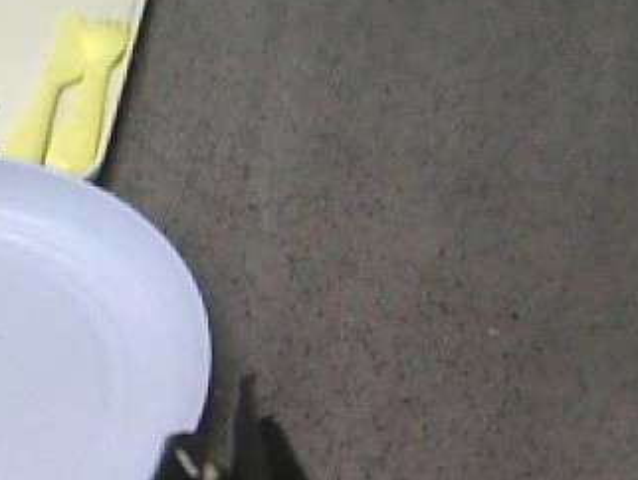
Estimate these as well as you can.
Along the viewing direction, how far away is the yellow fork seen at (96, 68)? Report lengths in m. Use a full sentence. In camera coordinates, the yellow fork seen at (96, 68) has a depth of 0.512 meters.
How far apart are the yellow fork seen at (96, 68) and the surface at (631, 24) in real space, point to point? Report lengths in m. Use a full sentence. The segment joining the yellow fork seen at (96, 68) and the surface at (631, 24) has a length of 0.339 meters.
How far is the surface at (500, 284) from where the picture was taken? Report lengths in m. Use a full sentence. The camera sees the surface at (500, 284) at a depth of 0.439 meters.
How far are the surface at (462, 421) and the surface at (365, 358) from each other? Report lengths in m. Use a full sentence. The straight-line distance between the surface at (462, 421) and the surface at (365, 358) is 0.044 meters.
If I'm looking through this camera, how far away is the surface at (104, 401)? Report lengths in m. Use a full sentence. From the lens, the surface at (104, 401) is about 0.351 meters away.
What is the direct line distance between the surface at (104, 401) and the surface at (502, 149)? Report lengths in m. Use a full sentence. The distance of the surface at (104, 401) from the surface at (502, 149) is about 0.262 meters.
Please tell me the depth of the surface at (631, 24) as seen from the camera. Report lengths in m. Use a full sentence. From the lens, the surface at (631, 24) is about 0.639 meters away.
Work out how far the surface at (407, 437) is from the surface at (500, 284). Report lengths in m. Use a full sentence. The surface at (500, 284) lies at a distance from the surface at (407, 437) of about 0.100 meters.
